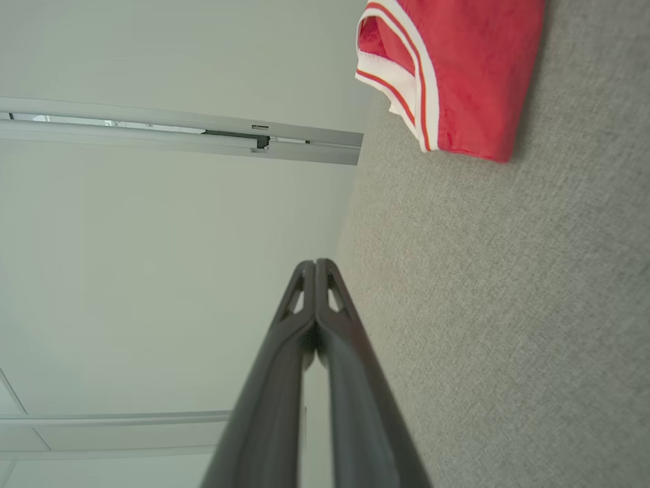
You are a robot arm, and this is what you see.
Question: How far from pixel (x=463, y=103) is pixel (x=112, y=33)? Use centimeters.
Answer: 67.0 centimeters

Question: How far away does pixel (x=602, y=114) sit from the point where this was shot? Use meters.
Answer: 0.134 meters

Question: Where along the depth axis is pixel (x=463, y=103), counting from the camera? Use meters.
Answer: 0.174 meters

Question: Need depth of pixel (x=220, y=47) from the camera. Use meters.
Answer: 0.609 meters

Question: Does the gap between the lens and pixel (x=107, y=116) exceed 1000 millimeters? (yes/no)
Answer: No

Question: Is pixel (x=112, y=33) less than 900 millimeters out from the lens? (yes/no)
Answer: Yes

